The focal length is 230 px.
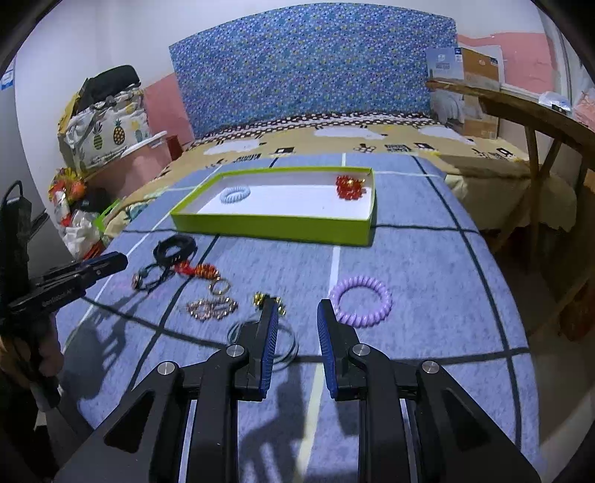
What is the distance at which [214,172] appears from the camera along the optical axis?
20.35 inches

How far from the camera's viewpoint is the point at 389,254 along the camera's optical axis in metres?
0.221

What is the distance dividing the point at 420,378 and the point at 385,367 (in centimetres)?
1.4

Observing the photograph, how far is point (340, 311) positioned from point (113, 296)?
28.0cm

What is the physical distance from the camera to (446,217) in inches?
9.95

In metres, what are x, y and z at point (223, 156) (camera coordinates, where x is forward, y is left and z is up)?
(0.880, 0.308, 0.393)

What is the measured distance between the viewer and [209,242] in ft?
0.934

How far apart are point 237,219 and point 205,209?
0.439 ft

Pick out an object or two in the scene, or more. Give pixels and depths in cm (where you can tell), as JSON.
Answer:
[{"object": "gold chain", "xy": [211, 309]}, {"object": "green-rimmed white tray", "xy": [275, 226], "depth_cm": 25.4}, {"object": "purple coil hair tie", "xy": [360, 301]}, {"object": "red bead bracelet", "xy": [350, 187]}, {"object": "thin grey hoop", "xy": [293, 349]}, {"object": "pale blue coil hair tie", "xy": [235, 193]}]

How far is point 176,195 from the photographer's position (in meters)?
0.449

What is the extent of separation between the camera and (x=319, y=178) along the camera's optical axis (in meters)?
0.357

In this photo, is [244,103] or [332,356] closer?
[332,356]

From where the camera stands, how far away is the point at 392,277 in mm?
198

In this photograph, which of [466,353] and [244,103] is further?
[244,103]

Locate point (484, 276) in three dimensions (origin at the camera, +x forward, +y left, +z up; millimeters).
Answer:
(173, -191, -28)

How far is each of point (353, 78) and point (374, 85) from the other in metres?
0.138

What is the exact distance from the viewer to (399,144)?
737 mm

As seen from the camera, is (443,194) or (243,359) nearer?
(243,359)
